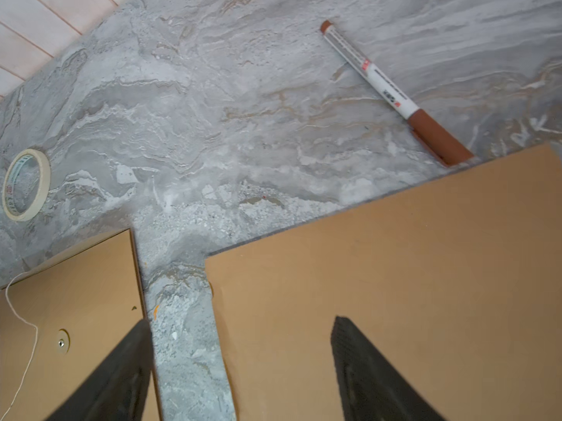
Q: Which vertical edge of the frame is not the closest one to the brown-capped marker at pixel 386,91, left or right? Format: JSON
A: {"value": "left"}
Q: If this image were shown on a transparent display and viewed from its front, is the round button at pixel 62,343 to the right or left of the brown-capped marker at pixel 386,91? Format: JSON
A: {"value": "left"}
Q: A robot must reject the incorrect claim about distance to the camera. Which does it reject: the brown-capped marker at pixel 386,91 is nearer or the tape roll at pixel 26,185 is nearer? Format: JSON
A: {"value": "the tape roll is nearer"}
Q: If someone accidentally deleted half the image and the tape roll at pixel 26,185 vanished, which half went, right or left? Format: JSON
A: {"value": "left"}
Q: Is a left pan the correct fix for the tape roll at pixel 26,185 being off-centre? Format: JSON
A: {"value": "yes"}
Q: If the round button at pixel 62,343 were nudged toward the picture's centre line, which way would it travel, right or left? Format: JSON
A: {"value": "right"}
